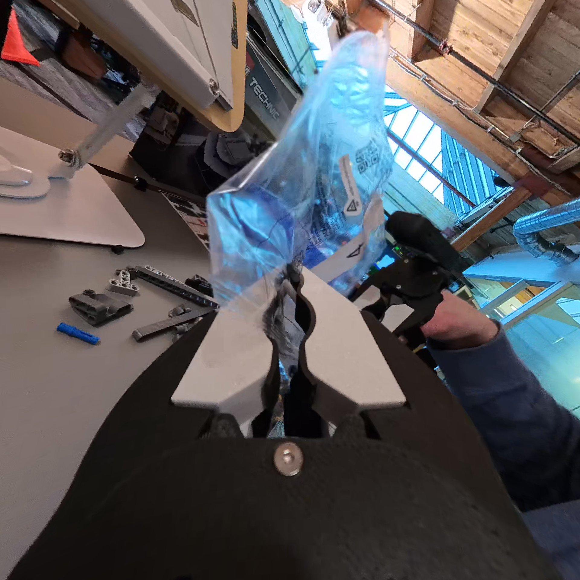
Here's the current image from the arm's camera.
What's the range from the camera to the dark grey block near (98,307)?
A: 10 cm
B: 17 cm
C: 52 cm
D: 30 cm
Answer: B: 17 cm
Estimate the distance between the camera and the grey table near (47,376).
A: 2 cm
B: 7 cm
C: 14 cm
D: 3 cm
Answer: C: 14 cm
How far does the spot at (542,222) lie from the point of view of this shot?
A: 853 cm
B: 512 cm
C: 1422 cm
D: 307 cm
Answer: D: 307 cm
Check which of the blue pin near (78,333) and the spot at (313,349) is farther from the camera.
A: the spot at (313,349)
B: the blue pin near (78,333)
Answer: B: the blue pin near (78,333)
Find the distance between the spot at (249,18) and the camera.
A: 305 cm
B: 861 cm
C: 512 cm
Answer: A: 305 cm
